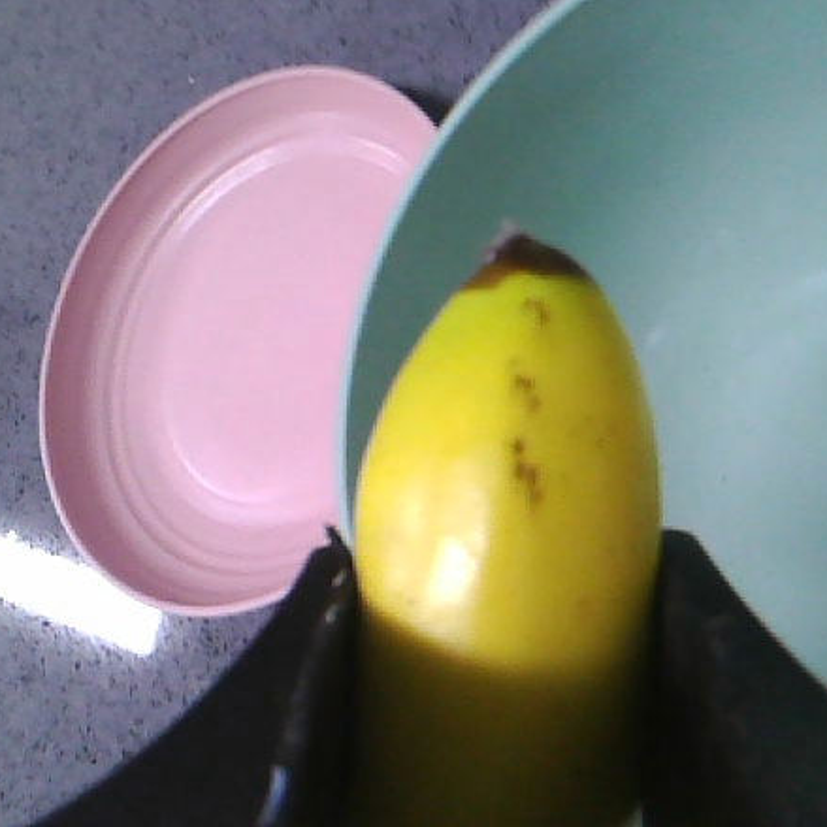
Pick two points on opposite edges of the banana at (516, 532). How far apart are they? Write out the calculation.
Real span ≈ 3.3 cm
Opposite edges: (354, 530), (659, 534)
Apparent span = √((659 − 354)² + (534 − 530)²) = 305 px
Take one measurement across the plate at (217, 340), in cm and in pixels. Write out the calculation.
Real span ≈ 20.5 cm
Opposite edges: (146, 603), (282, 70)
Apparent span = √((282 − 146)² + (603 − 70)²) = 550 px
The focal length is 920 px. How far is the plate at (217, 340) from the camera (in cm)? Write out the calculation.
Distance = focal length × real span / apparent span = 920 × 20.5 / 550 = 34.3 cm
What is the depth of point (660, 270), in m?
0.252
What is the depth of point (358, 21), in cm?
39.4
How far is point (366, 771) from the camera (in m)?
0.069
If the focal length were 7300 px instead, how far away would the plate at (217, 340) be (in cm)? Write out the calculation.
Distance = focal length × real span / apparent span = 7300 × 20.5 / 550 = 272.1 cm
